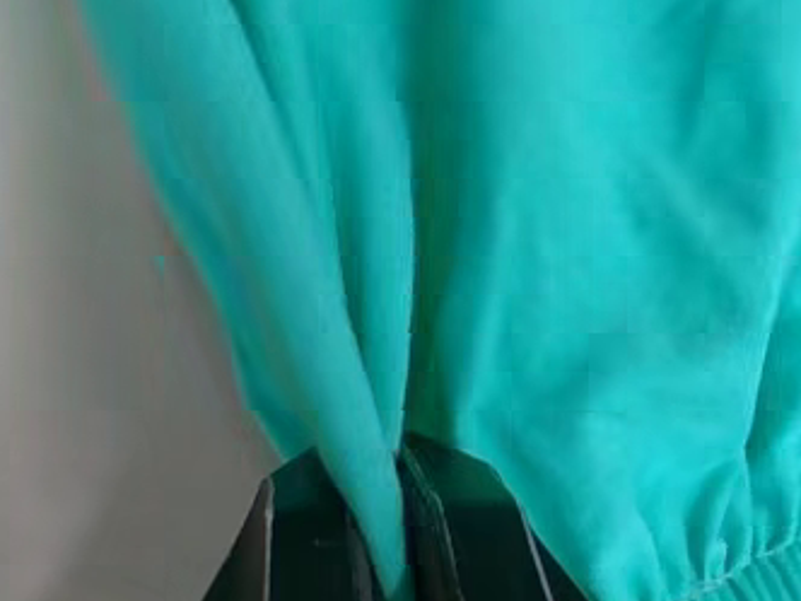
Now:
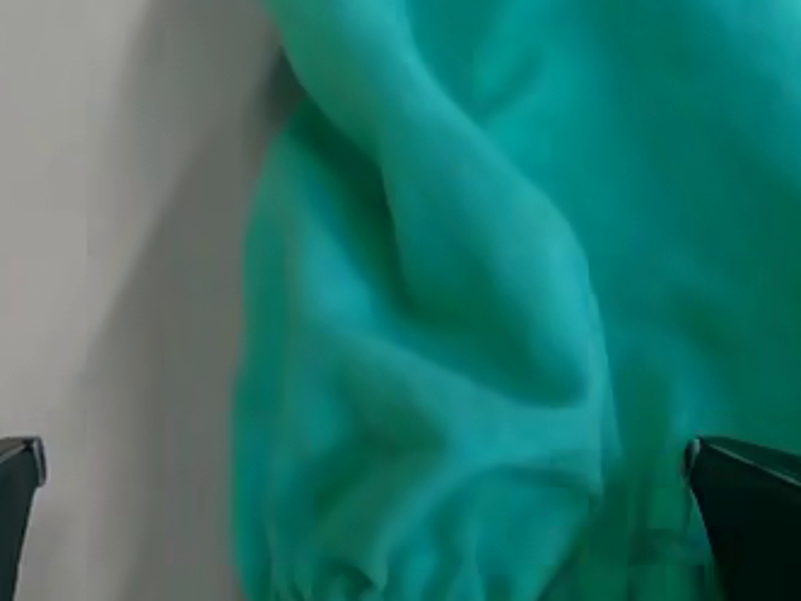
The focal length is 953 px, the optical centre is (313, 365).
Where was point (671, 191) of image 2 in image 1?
out of view
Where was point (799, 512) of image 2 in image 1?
on the gripper
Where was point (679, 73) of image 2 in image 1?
out of view
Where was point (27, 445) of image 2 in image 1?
on the gripper
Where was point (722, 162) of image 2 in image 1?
out of view
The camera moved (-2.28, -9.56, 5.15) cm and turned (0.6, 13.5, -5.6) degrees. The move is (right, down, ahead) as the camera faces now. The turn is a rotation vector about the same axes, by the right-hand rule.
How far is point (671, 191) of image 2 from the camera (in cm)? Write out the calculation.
Same point in image 1: out of view, so can't triangulate
Depth ≈ 11.9 cm
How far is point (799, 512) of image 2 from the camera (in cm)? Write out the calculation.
Same point in image 1: it moves with the camera, so can't triangulate
Depth ≈ 8.1 cm
